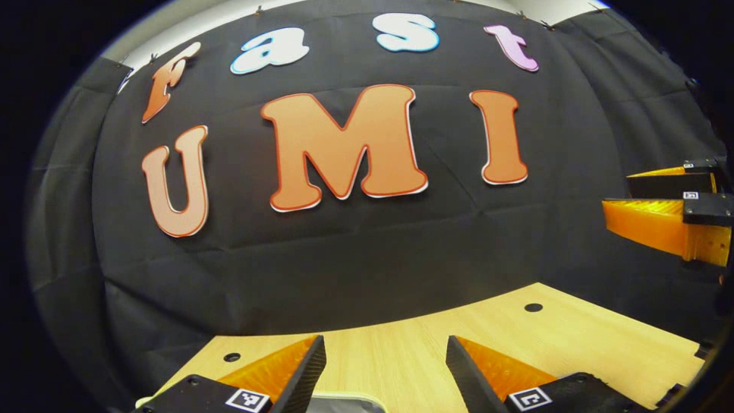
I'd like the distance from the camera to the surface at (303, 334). 0.593 metres.
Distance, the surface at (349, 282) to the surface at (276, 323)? roughly 0.274 metres
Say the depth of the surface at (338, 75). The camera is 0.537 metres from the surface at (338, 75).
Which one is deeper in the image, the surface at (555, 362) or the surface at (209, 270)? The surface at (209, 270) sits farther back.
